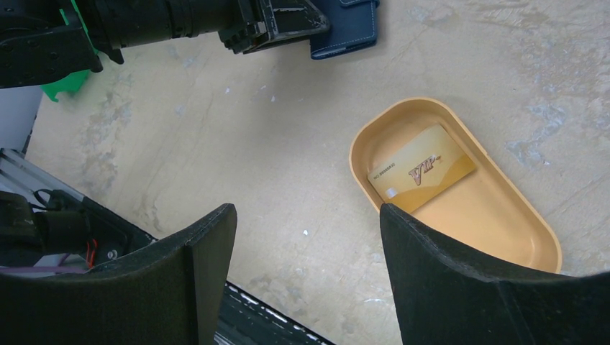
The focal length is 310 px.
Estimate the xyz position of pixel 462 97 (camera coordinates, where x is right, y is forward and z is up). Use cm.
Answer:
(14.7, 30.0, 7.8)

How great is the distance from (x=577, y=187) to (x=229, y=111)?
0.373m

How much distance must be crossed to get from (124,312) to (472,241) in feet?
0.954

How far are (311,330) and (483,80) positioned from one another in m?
0.311

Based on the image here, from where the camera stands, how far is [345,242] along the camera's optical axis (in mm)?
333

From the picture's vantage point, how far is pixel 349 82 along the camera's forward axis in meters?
0.345

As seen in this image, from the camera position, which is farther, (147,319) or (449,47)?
(449,47)

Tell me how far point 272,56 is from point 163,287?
357 mm

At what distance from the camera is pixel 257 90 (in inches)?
15.39

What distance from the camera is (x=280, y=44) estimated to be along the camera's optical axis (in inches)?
13.26

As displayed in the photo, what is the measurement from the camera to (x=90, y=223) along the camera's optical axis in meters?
0.473

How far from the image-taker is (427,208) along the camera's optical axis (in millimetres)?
299

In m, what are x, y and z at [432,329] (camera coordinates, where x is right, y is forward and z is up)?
(0.034, 0.087, -0.043)

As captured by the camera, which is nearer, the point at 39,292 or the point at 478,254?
the point at 39,292

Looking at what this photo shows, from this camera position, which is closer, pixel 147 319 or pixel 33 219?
pixel 147 319

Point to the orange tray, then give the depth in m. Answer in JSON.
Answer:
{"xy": [495, 213], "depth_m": 0.277}

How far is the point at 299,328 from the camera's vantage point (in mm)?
345

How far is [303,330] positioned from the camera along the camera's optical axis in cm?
34.2
